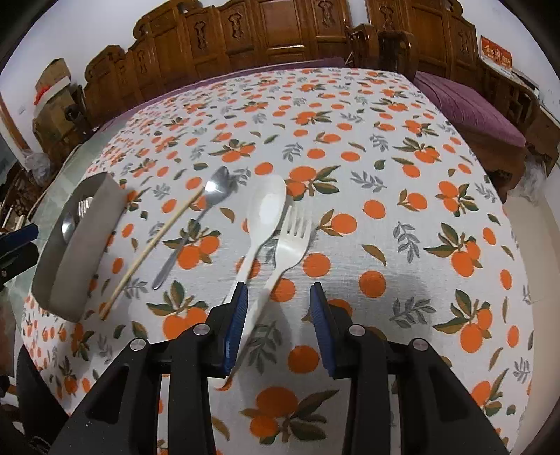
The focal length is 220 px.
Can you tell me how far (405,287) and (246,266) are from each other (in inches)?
4.94

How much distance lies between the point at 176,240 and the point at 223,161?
0.380 ft

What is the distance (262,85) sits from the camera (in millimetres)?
401

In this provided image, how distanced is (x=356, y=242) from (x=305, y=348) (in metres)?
0.091

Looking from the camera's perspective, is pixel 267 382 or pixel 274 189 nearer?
pixel 267 382

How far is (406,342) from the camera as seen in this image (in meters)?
0.119

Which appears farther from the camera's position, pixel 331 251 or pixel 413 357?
pixel 331 251

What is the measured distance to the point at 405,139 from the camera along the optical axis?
22.9 cm

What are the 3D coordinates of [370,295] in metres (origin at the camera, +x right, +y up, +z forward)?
(0.067, -0.043, 0.143)

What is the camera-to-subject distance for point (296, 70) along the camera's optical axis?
1.448 feet

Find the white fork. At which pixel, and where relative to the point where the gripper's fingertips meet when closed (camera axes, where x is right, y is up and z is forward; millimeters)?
(292,242), offset (10, 32, 43)

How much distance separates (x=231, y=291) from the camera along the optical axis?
159mm

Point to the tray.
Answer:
[84, 238]

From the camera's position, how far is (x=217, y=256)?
0.598 ft

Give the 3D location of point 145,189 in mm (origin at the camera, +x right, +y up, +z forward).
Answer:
(-191, 66, 261)

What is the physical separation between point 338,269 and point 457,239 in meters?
0.122

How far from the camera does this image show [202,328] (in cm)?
7.5

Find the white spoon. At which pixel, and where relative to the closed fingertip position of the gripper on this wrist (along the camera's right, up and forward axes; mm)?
(266, 210), offset (-12, 59, 56)

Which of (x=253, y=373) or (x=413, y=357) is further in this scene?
(x=253, y=373)

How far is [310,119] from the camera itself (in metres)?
0.277
